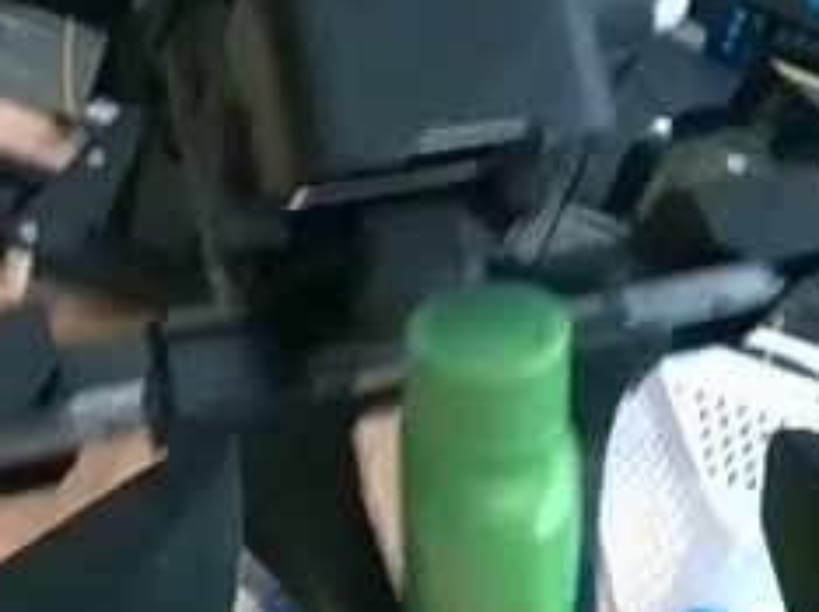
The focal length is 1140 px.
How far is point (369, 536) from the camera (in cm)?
18.9
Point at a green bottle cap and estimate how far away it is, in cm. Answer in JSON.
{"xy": [488, 333], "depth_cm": 15.3}
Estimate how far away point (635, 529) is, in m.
0.447
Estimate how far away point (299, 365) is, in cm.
19.2
